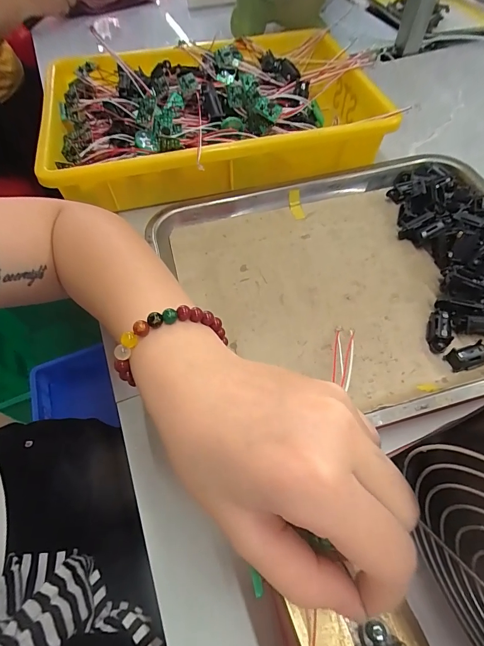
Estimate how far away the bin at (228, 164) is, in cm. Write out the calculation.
Edges: (34, 164), (401, 118)
Real size ≈ 44.5 cm
Size in pixels = sqrt((401 - 34)^2 + (164 - 118)^2) = 370 px
Focal length ≈ 360 px
Distance = focal length * real size / size in pixels = 360 * 44.5 / 370 = 43.3 cm
